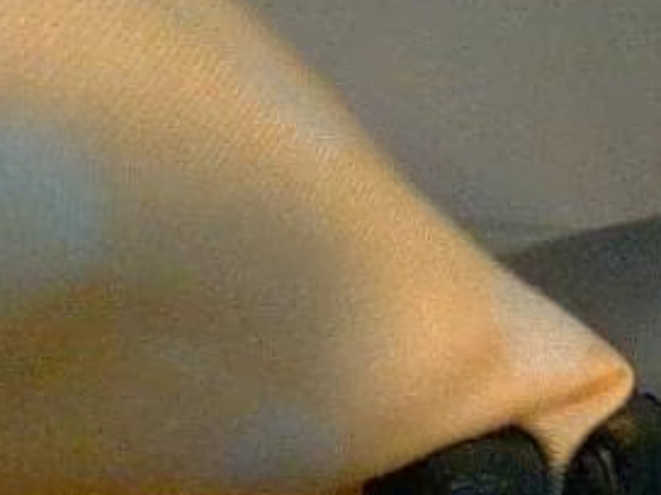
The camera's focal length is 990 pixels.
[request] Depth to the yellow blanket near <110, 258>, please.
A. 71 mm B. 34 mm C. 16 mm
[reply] A
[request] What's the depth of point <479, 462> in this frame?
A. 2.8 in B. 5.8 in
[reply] A
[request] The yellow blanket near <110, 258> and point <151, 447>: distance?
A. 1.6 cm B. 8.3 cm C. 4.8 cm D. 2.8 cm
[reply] A
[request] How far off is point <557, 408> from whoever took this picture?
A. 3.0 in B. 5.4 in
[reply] A
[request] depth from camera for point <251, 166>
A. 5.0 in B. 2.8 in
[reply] B
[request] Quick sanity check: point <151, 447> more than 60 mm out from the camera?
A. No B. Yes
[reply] B
